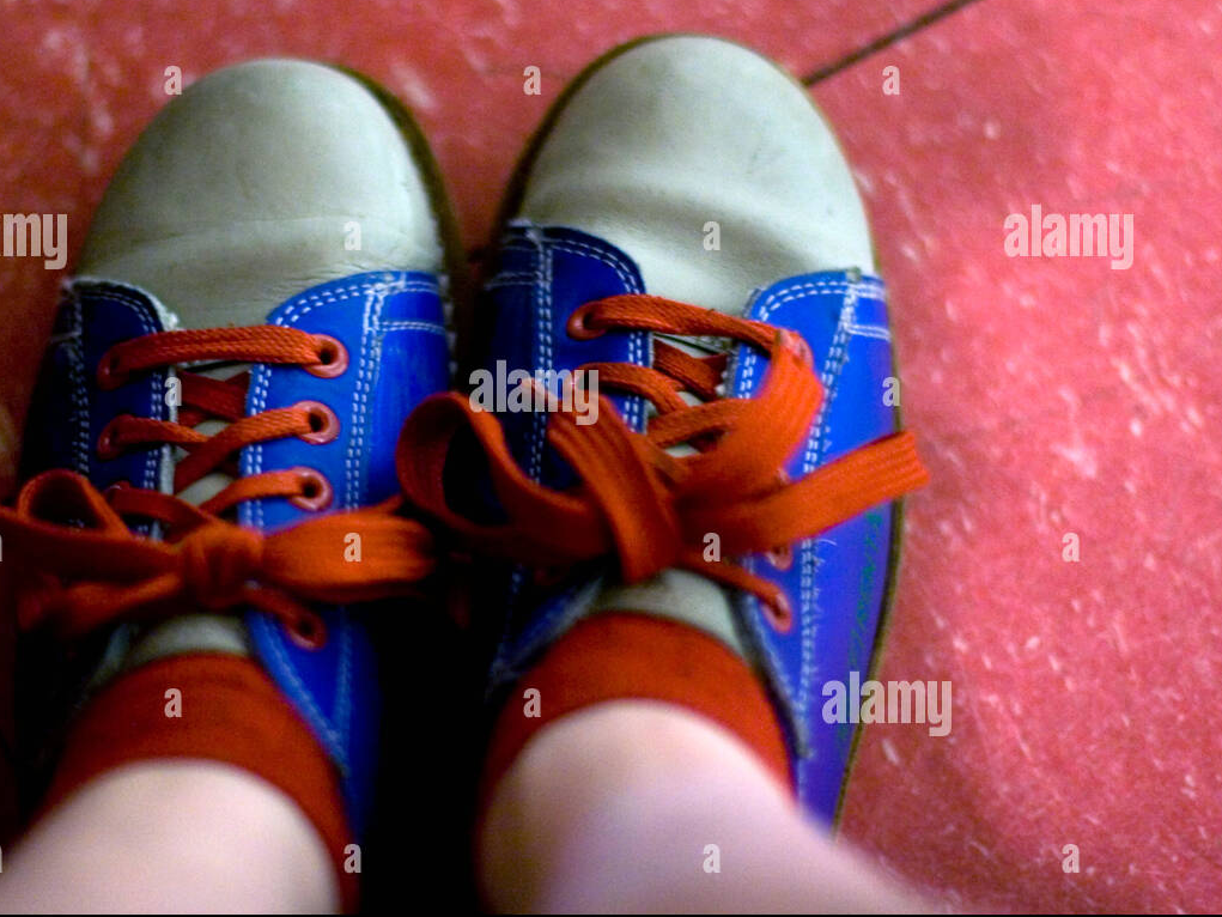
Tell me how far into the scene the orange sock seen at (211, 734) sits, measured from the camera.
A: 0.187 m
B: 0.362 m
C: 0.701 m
B
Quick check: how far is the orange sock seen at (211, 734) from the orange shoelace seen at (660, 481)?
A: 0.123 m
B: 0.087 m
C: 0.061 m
A
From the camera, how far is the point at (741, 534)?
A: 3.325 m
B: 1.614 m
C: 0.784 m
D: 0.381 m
D
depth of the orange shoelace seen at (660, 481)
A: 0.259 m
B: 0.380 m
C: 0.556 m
B
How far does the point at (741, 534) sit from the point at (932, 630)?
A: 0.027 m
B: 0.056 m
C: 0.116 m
C
